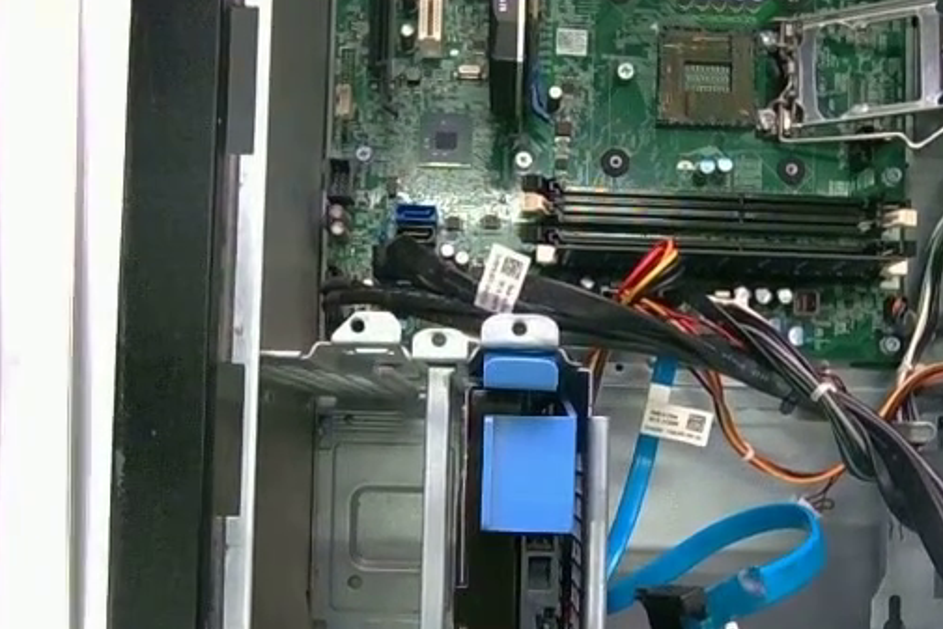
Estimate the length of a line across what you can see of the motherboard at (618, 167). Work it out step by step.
Real size ≈ 24.4 cm
Endpoints: (325, 167), (906, 167)
Apparent size = 906 - 325 = 581 px
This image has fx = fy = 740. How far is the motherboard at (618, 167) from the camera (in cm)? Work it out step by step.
Distance = focal length * real size / apparent size = 740 * 24.4 / 581 = 31.1 cm
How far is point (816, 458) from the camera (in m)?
0.320
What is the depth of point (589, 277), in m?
0.302
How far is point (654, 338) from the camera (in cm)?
24.3
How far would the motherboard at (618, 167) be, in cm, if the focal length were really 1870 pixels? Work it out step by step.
Distance = focal length * real size / apparent size = 1870 * 24.4 / 581 = 78.5 cm
